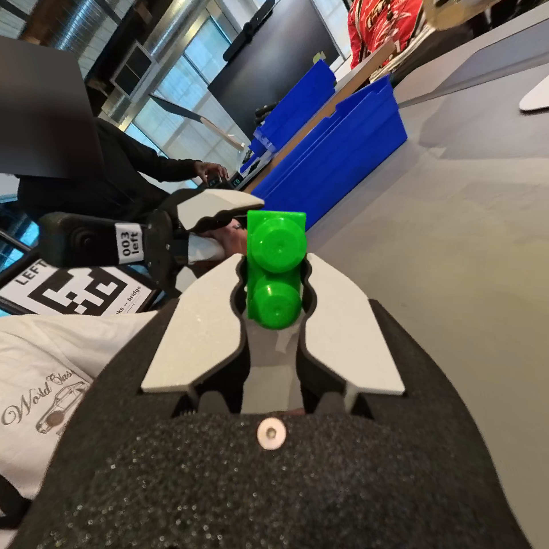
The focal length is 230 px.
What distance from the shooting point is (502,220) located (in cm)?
18.4

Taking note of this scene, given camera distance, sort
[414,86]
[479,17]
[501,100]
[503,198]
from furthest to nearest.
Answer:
[479,17] → [414,86] → [501,100] → [503,198]

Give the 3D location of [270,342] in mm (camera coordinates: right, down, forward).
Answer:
(-5, 87, 294)

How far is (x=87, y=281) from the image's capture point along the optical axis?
2.102ft

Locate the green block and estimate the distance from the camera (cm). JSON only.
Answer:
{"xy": [276, 246], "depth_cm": 10.7}

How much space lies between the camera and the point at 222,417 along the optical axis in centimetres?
5.2

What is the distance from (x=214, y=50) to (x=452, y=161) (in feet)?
17.346

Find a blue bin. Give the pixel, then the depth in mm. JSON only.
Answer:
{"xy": [326, 148], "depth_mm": 375}

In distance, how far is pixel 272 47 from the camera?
120.20 inches

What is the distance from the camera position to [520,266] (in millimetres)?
155

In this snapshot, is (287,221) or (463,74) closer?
(287,221)

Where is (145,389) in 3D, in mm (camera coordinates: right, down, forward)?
(-34, 31, 61)

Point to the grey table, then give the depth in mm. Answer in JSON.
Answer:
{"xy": [445, 237], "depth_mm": 212}

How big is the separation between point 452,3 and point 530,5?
5.104 ft

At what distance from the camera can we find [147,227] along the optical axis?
0.244 metres

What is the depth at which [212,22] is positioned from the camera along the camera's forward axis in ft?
12.237

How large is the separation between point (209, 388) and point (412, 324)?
6.75 inches

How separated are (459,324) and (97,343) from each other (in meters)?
0.524

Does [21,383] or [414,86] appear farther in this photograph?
[414,86]

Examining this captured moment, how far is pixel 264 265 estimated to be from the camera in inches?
4.36
